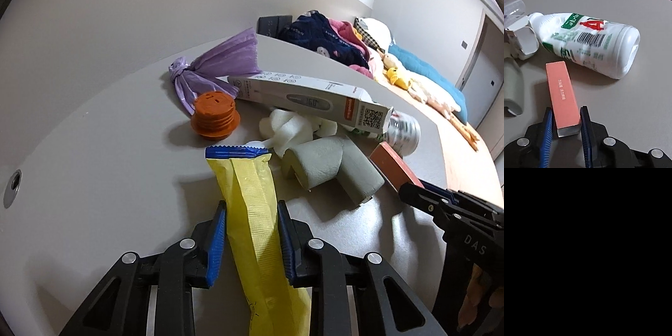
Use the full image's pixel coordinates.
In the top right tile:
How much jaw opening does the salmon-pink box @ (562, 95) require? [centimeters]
Close to 1.9cm.
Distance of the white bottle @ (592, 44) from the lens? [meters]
Roughly 0.136m.
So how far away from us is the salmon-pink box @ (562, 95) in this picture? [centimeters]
12.3cm, roughly.
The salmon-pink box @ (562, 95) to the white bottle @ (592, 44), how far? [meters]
Around 0.052m, point to point.
